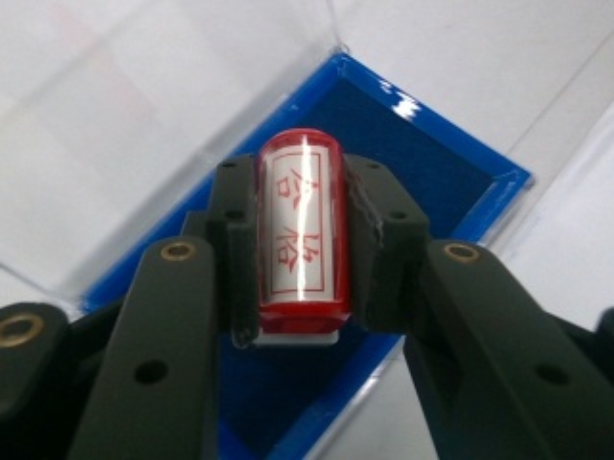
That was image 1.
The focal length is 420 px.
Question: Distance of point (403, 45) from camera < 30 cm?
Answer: Yes

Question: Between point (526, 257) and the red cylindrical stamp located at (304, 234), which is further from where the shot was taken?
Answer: Point (526, 257)

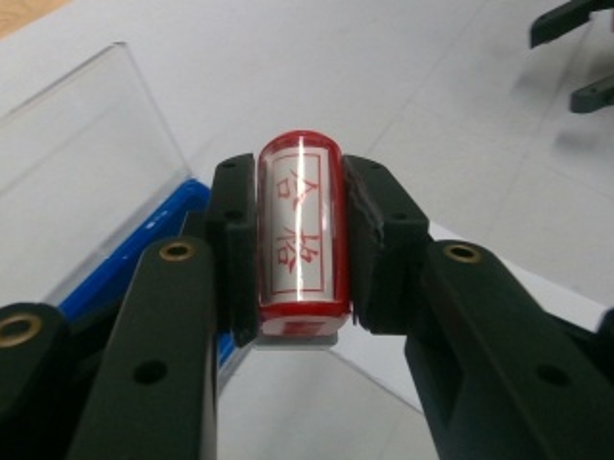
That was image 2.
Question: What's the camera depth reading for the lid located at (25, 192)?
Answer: 21.3 cm

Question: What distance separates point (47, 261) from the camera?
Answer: 22.1 cm

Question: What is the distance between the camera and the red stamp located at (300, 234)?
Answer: 10.0 cm

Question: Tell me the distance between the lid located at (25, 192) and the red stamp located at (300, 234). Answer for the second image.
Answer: 19.1 cm

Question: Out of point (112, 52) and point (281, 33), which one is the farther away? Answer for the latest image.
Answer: Point (281, 33)

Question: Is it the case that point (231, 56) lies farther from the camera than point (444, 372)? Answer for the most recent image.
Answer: Yes

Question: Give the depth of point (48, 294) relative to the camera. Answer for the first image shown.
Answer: 14.4 cm

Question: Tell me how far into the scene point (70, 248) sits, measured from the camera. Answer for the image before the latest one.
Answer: 15.0 cm

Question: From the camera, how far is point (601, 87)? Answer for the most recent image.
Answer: 28.9 cm

